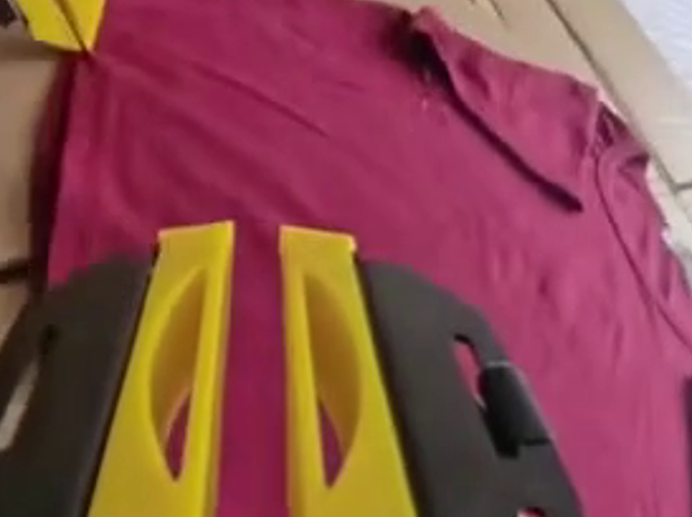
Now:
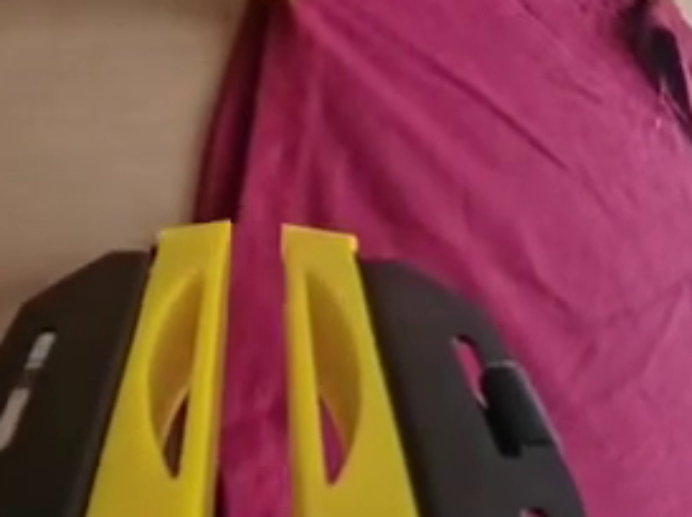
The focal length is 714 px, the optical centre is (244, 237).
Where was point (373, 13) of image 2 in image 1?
[160, 46]
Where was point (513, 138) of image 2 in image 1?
[279, 119]
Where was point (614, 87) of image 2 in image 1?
[380, 80]
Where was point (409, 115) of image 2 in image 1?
[189, 108]
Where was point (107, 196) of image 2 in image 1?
out of view
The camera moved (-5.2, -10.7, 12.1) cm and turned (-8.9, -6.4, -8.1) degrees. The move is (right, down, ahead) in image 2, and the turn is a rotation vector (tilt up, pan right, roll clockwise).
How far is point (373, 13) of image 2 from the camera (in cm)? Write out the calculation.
Match in image 1: (160, 46)
Lens distortion: too large to triangulate
Depth ≈ 38.1 cm
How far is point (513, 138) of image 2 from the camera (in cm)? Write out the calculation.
Match in image 1: (279, 119)
Lens distortion: too large to triangulate
Depth ≈ 40.3 cm
